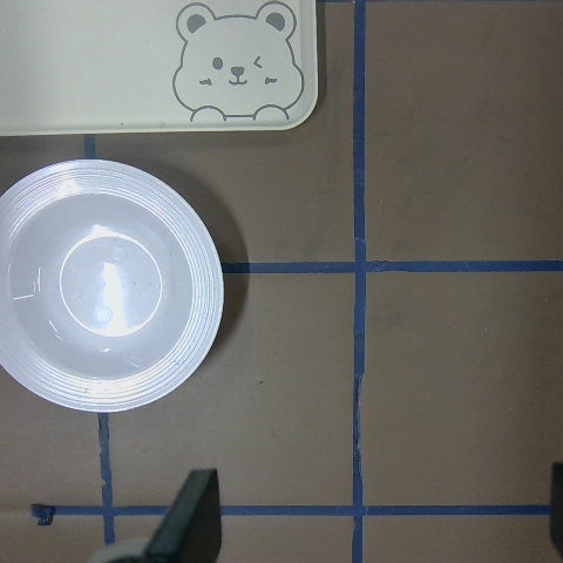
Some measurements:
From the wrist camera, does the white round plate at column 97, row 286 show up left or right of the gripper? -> left
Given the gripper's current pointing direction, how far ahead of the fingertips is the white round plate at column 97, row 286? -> 34.1 cm
